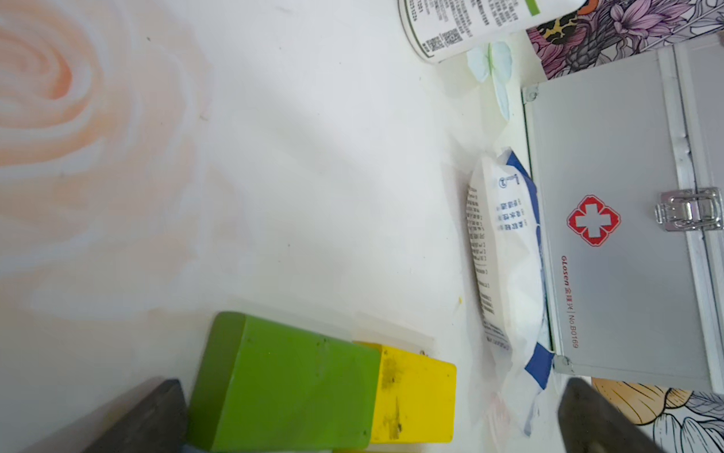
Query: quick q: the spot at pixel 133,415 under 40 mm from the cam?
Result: no
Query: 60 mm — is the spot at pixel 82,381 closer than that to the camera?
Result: no
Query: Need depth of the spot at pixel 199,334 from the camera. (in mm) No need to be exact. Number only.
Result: 109
